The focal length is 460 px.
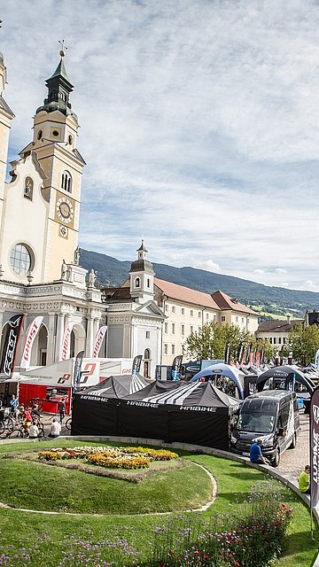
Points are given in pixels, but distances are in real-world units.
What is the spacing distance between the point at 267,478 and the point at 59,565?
335 inches

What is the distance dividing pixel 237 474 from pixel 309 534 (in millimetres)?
5077

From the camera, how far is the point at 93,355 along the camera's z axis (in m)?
38.8

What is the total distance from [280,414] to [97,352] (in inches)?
865

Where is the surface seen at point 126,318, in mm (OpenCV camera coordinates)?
(-3666, 3861, 51219)

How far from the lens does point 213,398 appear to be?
19.5 metres

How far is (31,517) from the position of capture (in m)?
10.1

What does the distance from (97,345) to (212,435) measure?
835 inches

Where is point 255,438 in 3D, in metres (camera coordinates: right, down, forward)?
(3.62, 5.83, 17.50)

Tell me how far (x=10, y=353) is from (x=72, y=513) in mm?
15302

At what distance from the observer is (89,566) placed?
7590 mm

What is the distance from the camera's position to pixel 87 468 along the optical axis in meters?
13.6

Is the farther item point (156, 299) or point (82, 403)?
point (156, 299)

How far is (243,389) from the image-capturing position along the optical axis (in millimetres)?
29359

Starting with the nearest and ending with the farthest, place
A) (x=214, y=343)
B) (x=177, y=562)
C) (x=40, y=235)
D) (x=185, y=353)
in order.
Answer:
(x=177, y=562) → (x=40, y=235) → (x=214, y=343) → (x=185, y=353)

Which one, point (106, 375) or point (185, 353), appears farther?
point (185, 353)

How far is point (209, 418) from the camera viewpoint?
1862cm

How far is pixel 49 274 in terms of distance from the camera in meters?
49.5

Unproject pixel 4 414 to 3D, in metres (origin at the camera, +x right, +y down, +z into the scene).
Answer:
(-7.75, 6.55, 23.28)

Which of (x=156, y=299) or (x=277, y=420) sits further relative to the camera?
(x=156, y=299)

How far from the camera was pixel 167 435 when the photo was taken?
1945 cm

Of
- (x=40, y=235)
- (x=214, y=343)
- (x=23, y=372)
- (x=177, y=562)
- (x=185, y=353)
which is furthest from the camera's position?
(x=185, y=353)

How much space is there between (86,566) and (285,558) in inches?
147
